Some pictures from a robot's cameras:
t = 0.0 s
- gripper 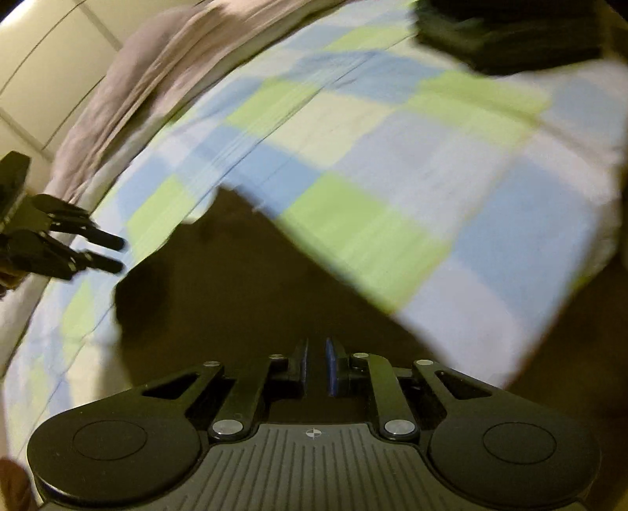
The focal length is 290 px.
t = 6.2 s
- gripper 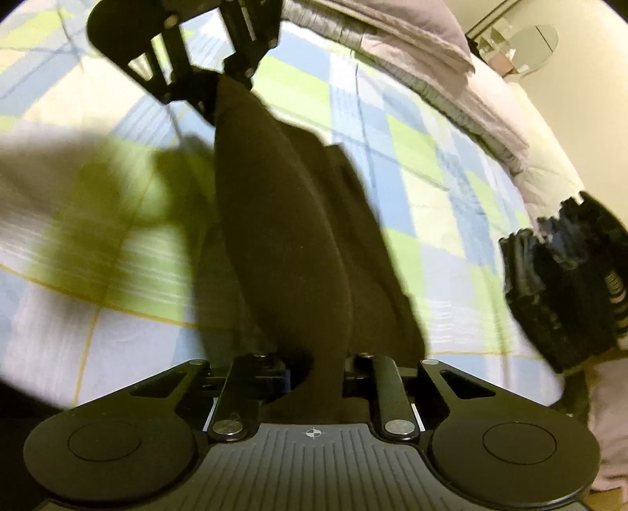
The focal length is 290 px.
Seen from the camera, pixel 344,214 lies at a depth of 31.2 centimeters.
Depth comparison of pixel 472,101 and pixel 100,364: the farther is pixel 472,101.
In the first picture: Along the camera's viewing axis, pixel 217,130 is 47.3 centimeters out.
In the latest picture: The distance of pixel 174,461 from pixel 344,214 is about 29.2 centimeters.
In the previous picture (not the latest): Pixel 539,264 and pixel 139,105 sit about 85.5 centimeters from each other.
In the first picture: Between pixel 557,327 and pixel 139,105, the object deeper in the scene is pixel 139,105.
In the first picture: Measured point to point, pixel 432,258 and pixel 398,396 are 16.8 centimeters apart.
